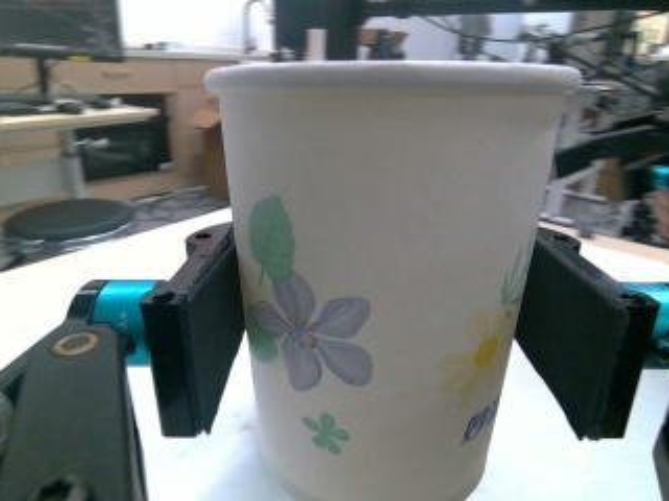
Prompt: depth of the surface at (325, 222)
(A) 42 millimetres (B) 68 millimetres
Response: B

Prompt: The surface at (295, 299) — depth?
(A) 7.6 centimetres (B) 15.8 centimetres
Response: A

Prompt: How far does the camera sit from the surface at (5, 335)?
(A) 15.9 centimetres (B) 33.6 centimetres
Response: B

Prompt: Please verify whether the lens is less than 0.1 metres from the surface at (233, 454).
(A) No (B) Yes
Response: A

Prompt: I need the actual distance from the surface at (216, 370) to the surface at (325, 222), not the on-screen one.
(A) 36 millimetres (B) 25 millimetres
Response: A

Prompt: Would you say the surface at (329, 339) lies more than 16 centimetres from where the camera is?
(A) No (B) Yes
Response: A

